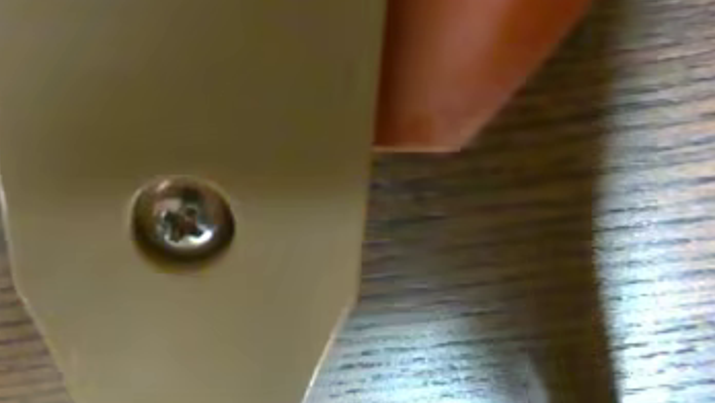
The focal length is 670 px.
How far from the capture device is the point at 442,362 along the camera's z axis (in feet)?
0.303

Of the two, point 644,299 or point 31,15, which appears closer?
point 31,15

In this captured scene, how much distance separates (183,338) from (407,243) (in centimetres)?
3.1

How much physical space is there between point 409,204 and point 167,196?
32mm

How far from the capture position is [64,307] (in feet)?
0.204

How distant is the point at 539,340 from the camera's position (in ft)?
0.304

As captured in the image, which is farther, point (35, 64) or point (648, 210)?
point (648, 210)

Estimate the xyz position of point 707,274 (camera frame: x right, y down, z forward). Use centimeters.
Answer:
(4.4, 0.9, 9.1)

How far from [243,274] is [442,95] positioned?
25 mm

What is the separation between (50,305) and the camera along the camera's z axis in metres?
0.062

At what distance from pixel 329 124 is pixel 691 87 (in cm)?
4.5

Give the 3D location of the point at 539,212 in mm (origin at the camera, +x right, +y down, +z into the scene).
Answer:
(22, 1, 85)

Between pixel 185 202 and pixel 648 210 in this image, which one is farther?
pixel 648 210

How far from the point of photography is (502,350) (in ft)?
0.304

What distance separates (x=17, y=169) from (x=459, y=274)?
54mm

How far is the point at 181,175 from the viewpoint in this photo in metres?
0.059

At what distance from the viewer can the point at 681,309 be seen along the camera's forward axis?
9.3cm

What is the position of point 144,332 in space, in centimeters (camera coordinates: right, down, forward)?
(-2.1, 1.3, 6.5)

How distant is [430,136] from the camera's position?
0.212 ft

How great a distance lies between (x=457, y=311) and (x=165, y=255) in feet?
0.138

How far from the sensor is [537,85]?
3.07 inches
